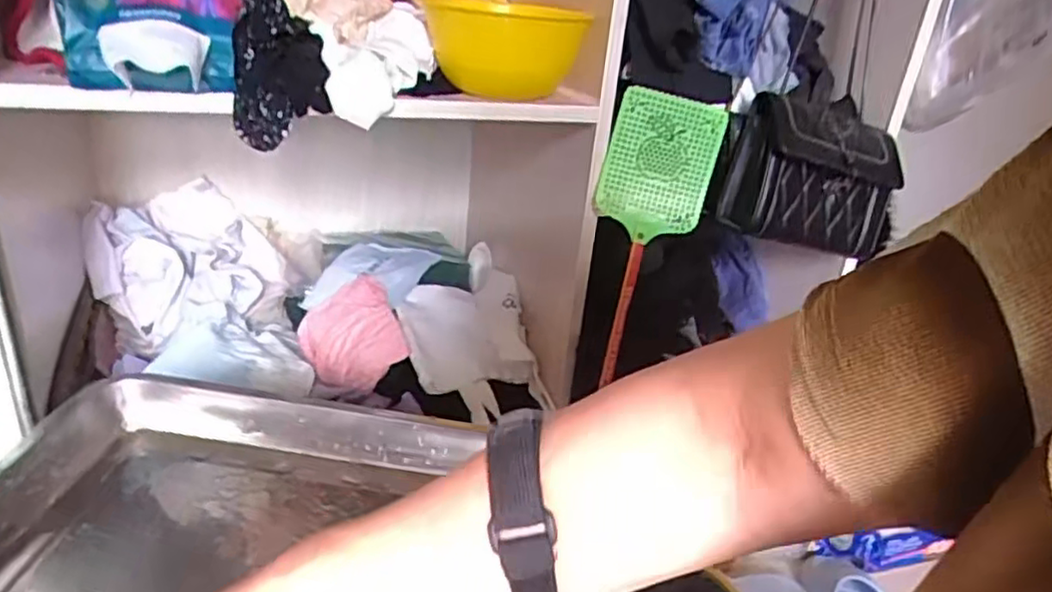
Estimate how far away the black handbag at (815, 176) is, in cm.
85.6
